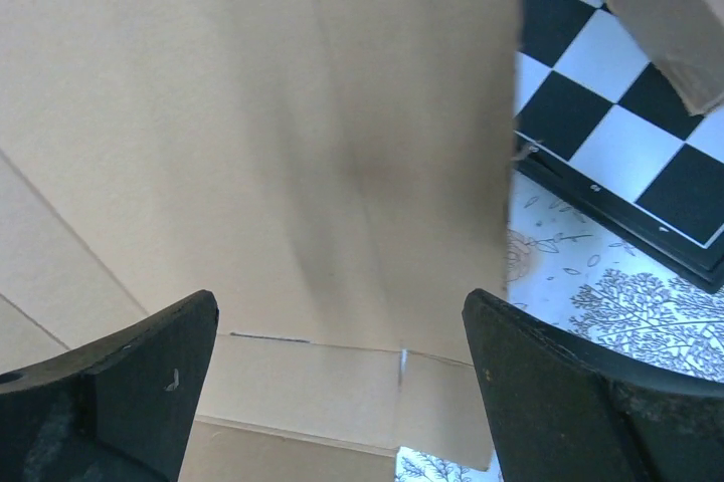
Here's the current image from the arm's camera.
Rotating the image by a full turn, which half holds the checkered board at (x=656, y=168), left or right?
right

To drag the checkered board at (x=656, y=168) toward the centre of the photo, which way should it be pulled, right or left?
left

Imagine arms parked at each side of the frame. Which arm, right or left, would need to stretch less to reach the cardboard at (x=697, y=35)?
right

